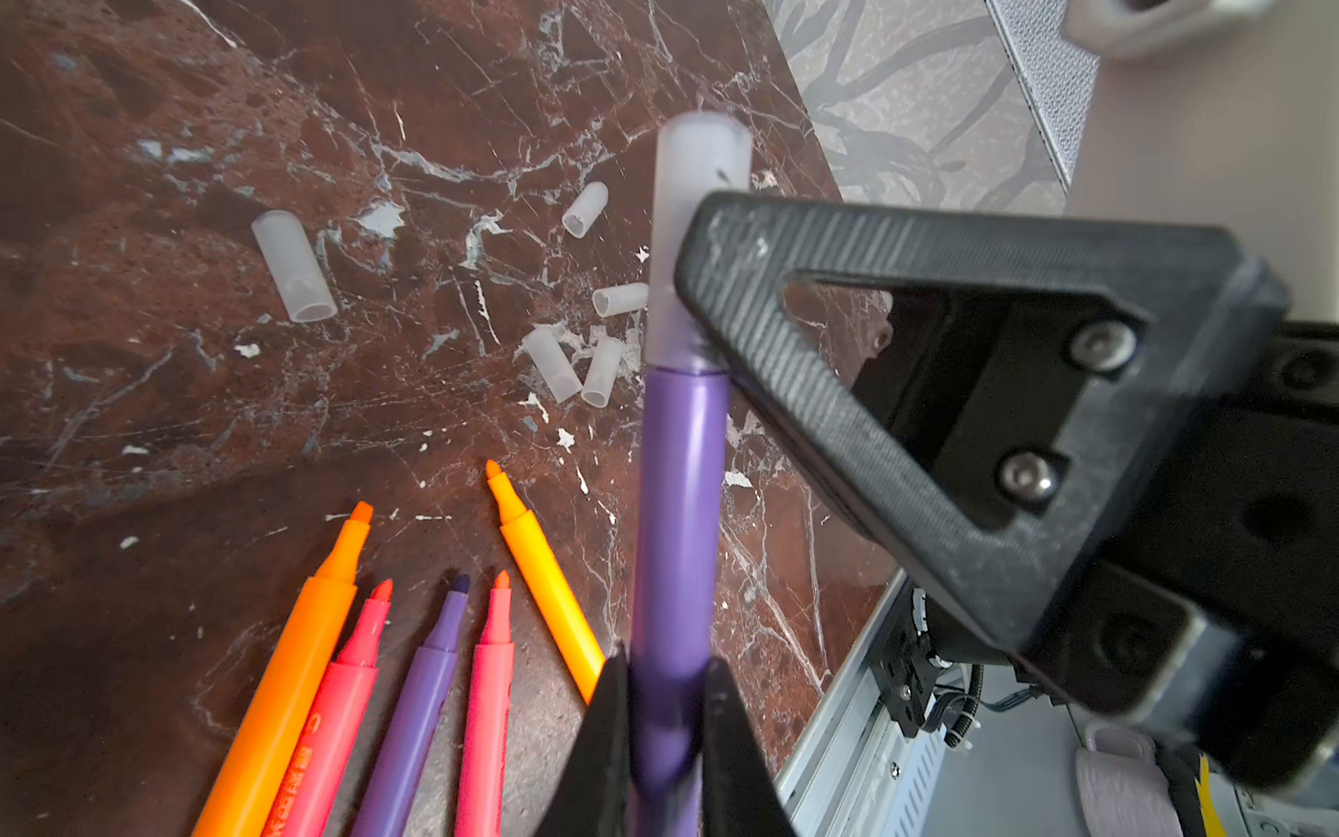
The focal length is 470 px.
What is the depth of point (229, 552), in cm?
15.0
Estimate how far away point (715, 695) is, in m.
0.072
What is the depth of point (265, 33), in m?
0.198
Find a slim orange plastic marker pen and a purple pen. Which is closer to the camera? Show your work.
Slim orange plastic marker pen: at (523, 533), depth: about 20.3 cm
Purple pen: at (704, 146), depth: about 6.9 cm
Compare the depths: 6.9 < 20.3
Closer to the camera: purple pen
